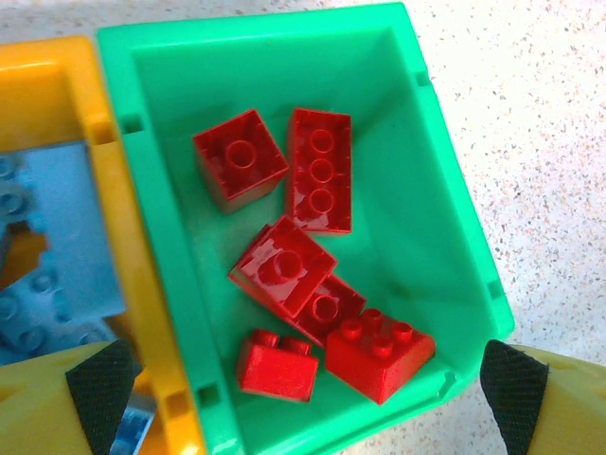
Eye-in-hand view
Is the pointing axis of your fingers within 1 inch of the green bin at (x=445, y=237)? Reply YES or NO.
NO
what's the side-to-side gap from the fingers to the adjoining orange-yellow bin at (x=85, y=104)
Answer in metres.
left: 0.072
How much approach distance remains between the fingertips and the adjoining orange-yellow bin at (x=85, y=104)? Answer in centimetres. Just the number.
5.4
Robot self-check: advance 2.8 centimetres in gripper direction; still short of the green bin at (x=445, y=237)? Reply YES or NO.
YES
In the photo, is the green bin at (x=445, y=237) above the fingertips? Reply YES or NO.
YES
